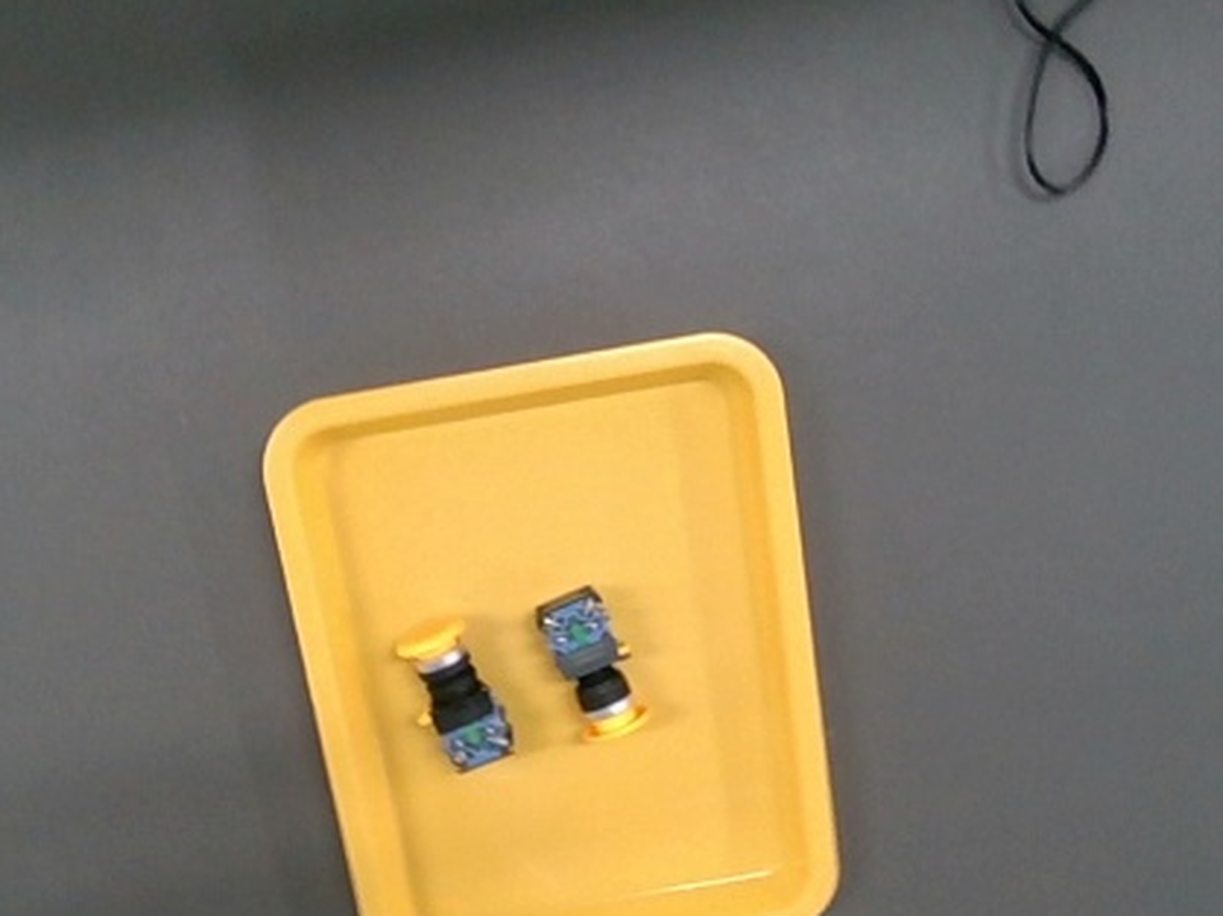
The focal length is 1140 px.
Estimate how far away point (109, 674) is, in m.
0.63
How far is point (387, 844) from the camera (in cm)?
63.8
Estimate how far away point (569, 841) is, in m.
0.65
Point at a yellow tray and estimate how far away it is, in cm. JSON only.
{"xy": [621, 472], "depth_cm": 60.5}
